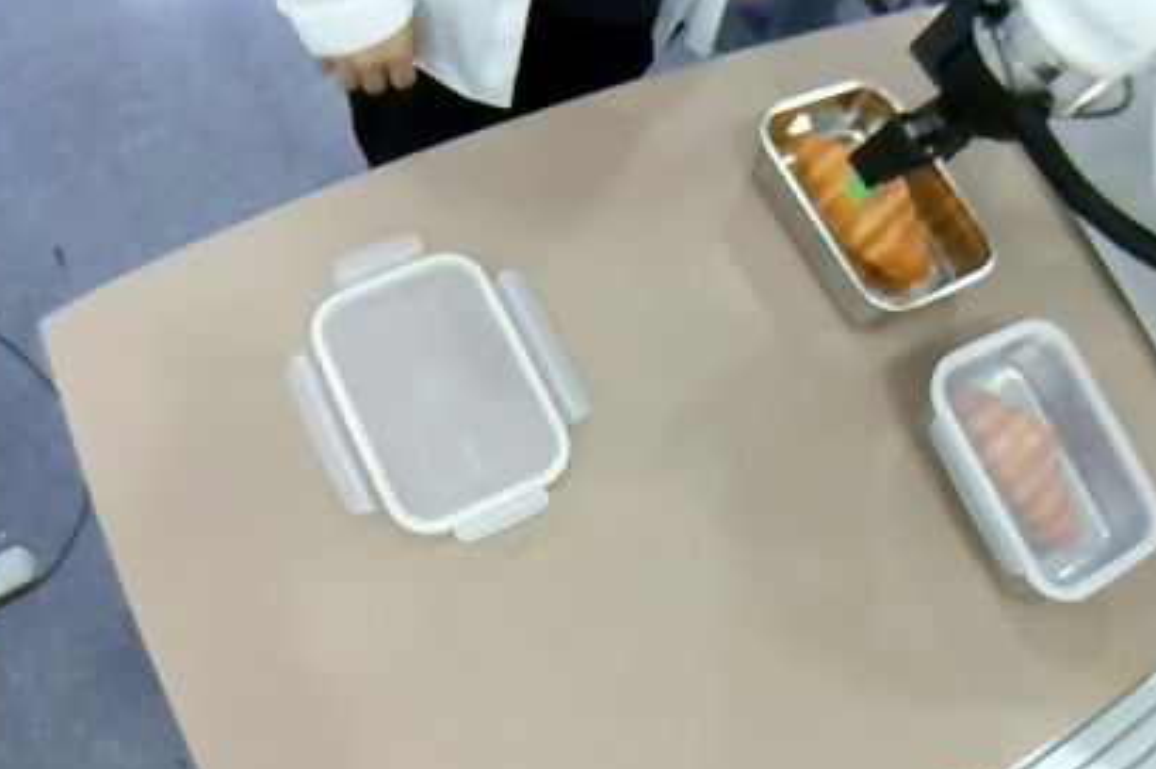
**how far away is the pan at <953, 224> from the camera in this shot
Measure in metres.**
0.748 metres.

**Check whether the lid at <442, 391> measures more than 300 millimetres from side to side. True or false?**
False.

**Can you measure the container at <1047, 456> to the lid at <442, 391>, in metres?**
0.440 metres.

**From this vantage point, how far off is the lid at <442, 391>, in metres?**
0.681 metres.

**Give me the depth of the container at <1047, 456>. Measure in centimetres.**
72.1 centimetres.

